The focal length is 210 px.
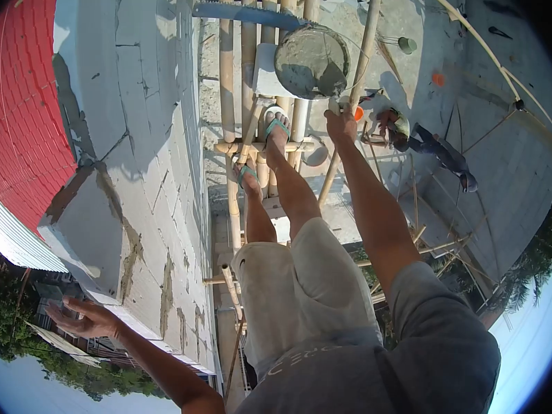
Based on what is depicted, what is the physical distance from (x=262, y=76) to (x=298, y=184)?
15.51 inches

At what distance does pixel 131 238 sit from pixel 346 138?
624mm

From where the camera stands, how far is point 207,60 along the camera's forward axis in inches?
67.31

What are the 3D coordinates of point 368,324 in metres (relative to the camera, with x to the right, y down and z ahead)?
(0.236, 0.289, 0.432)

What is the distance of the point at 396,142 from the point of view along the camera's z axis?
240.4cm

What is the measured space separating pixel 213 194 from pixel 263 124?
2082mm

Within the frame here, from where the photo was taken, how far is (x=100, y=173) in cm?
35.2

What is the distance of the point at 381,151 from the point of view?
2922 mm

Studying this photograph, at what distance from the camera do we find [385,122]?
2.300 metres

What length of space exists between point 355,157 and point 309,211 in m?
0.240

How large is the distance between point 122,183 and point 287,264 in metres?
0.525

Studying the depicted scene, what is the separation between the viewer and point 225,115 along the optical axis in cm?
79.1

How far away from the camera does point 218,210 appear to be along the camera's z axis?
2946 mm

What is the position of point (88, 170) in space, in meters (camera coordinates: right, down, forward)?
(-0.397, -0.081, 0.316)

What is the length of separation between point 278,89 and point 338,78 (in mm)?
232

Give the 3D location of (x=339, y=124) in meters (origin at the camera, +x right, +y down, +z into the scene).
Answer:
(0.155, -0.199, 0.471)

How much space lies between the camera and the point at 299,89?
0.557 m

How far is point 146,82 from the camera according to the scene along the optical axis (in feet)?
1.869
